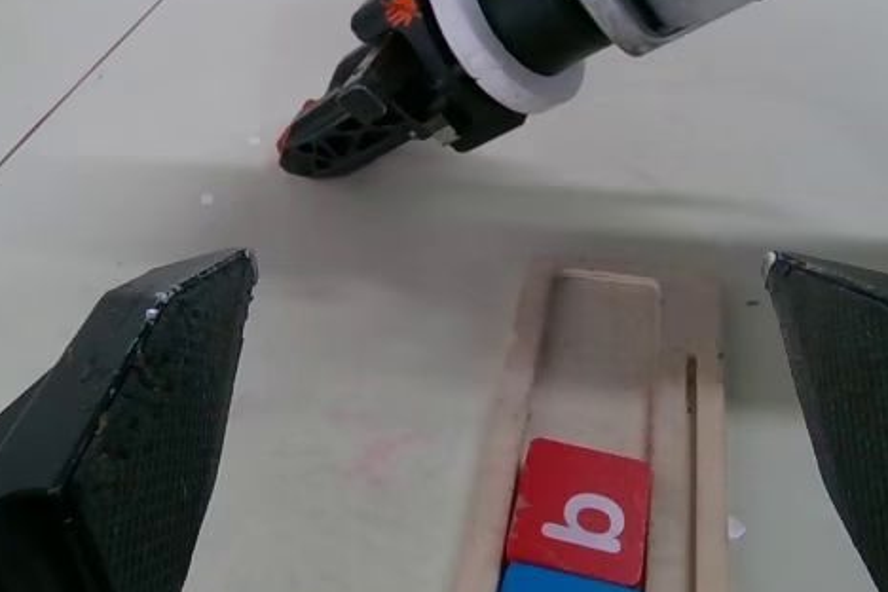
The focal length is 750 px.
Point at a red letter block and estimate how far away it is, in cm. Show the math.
Location: (579, 520)
Opposite edges: (517, 497), (645, 524)
Apparent size = √((645 - 517)² + (524 - 497)²) = 131 px
True size ≈ 3.1 cm
Depth = focal length × true size / apparent size = 750 × 3.1 / 131 = 17.7 cm
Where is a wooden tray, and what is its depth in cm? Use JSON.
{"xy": [613, 367], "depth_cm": 21.5}
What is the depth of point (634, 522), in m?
0.179
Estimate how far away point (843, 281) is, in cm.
8.5
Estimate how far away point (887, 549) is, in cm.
7.5
